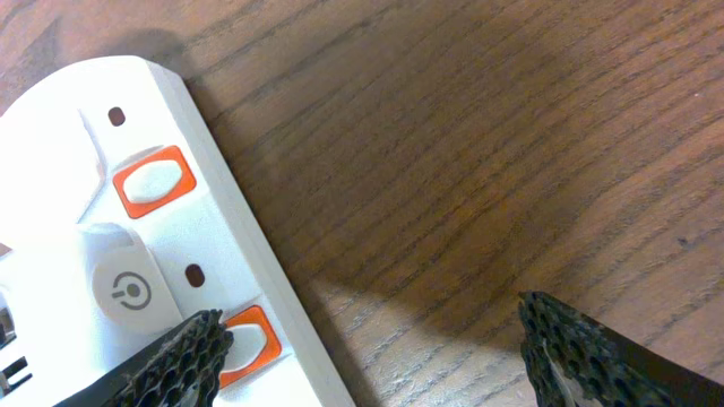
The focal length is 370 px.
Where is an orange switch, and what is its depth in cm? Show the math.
Pixel: (250, 320)
Edge pixels: (227, 321), (253, 371)
Size in pixels = √((253 − 227)² + (371 − 321)²) = 56 px
Actual size ≈ 1.5 cm
Distance = focal length × actual size ÷ size in pixels = 370 × 1.5 ÷ 56 = 9.9 cm
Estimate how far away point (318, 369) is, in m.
0.108
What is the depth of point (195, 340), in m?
0.088
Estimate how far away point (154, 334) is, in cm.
8.3
